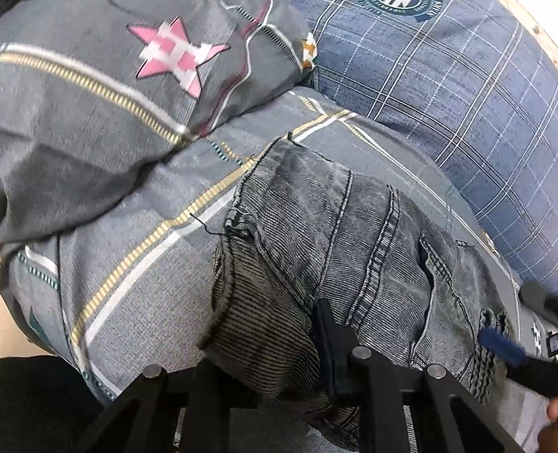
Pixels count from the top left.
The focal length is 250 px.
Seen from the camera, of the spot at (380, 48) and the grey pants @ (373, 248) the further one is the spot at (380, 48).
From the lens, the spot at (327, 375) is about 2.8 inches away.
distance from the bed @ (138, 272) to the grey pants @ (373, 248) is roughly 6.5 inches
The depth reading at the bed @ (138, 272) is 5.9 inches.
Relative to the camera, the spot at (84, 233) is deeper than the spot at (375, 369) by 3.2 inches.
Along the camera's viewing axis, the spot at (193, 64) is 7.7 inches out.
